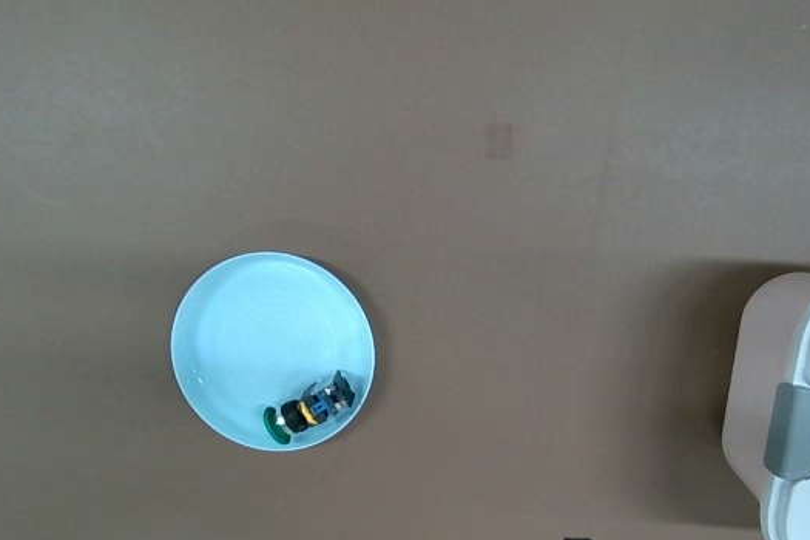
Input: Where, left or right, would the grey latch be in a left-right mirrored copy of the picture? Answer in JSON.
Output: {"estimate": "left"}
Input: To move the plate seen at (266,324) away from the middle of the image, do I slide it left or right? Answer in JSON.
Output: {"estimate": "left"}
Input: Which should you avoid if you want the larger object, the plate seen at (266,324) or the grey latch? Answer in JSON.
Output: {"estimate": "the grey latch"}
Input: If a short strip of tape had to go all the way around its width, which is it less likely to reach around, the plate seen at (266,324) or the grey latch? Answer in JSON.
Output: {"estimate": "the plate"}
